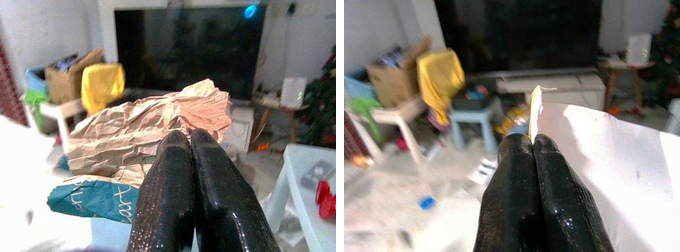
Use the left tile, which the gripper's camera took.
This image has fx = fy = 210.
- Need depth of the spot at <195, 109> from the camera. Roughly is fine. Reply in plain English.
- The spot at <195, 109> sits 13 cm from the camera.
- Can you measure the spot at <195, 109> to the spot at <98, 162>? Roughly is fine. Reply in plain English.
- Between the spot at <195, 109> and the spot at <98, 162>, the distance is 7 cm.
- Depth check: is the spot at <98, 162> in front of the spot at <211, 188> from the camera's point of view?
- No.
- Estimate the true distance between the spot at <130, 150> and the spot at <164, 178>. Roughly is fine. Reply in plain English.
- The vector from the spot at <130, 150> to the spot at <164, 178> has a length of 7 cm.
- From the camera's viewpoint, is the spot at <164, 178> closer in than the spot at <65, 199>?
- Yes.
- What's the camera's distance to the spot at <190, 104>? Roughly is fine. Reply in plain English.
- The z-distance from the camera to the spot at <190, 104> is 14 cm.
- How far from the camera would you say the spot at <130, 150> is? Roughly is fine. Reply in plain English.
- The distance between the lens and the spot at <130, 150> is 12 cm.
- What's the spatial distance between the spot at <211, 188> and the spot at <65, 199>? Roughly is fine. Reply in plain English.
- The 3D distance between the spot at <211, 188> and the spot at <65, 199> comes to 8 cm.
